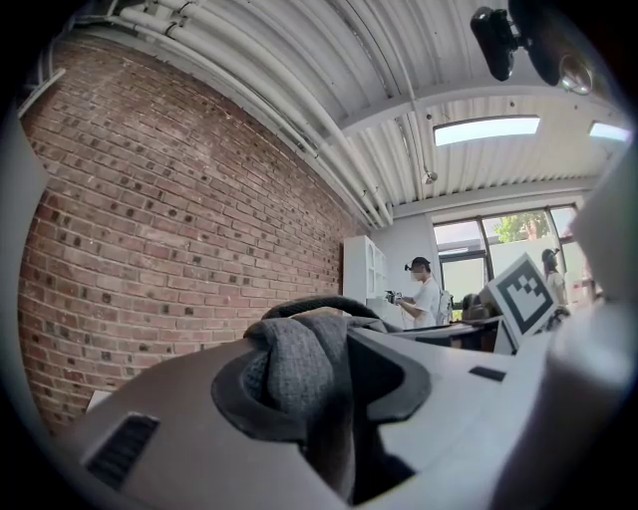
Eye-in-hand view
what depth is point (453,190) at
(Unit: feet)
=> 6.4 feet
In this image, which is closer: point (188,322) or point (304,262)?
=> point (188,322)
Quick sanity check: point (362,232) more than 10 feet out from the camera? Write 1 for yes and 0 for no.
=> 0
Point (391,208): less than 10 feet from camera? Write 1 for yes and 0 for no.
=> 1
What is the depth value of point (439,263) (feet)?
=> 6.7 feet
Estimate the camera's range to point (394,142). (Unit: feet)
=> 4.6 feet
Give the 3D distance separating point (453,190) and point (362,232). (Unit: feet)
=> 5.9 feet
